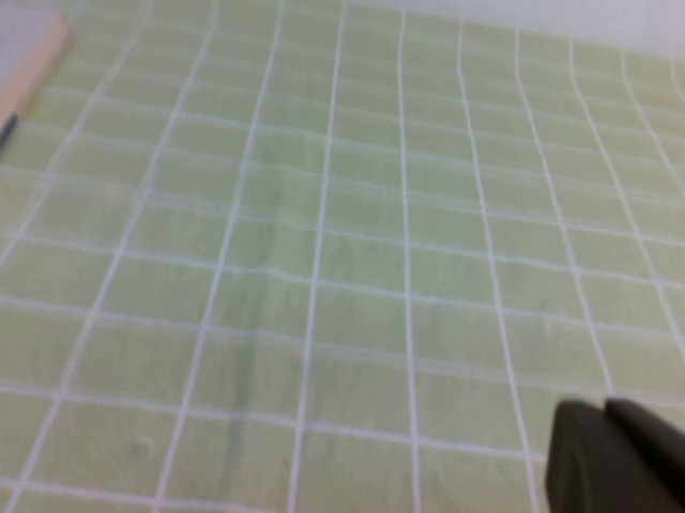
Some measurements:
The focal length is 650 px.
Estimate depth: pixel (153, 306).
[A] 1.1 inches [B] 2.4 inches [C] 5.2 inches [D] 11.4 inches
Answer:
D
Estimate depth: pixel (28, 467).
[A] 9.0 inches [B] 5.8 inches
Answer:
A
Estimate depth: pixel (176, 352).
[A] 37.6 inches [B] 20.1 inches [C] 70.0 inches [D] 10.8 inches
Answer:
D
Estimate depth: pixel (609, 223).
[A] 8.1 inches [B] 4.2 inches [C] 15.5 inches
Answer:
C
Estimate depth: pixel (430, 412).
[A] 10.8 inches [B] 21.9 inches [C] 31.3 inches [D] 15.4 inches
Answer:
A
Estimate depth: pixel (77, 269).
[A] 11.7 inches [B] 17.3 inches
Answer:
A
